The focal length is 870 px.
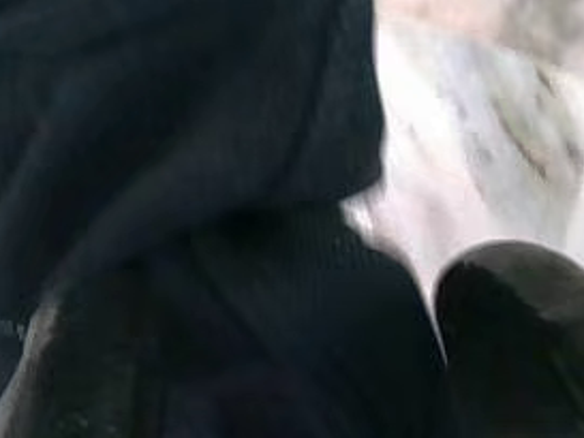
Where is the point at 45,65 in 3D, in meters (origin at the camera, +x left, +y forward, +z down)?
(0.030, 0.103, -0.019)

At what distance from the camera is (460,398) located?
0.10 meters

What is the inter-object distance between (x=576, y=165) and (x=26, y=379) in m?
1.07

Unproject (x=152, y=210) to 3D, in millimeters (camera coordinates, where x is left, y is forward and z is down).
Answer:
(15, 94, -1)

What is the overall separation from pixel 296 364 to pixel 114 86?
3.8 cm

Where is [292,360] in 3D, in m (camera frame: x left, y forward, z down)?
(0.000, 0.098, 0.016)

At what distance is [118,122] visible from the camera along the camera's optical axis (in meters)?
0.10

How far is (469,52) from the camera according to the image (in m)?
1.06

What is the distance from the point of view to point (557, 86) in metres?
1.09

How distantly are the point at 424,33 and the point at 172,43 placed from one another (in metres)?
0.99

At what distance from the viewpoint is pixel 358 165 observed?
102mm

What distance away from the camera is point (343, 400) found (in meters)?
0.10

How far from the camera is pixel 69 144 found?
0.337ft

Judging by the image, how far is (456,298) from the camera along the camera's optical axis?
96mm

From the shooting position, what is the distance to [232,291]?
9.6cm
